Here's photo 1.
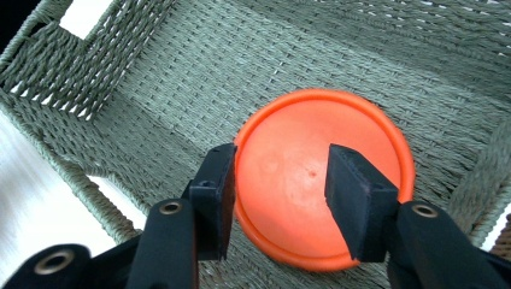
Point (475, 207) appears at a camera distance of 0.152 m.
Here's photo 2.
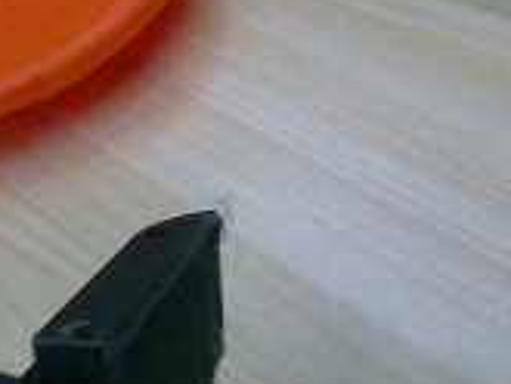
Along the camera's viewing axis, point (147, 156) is 0.192 m out.
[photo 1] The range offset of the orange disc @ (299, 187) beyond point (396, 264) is 0.158 m.
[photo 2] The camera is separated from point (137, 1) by 0.195 m.
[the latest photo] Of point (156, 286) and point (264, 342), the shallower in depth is point (156, 286).
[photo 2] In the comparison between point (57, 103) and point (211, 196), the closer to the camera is point (211, 196).
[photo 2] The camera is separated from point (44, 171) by 0.198 m.
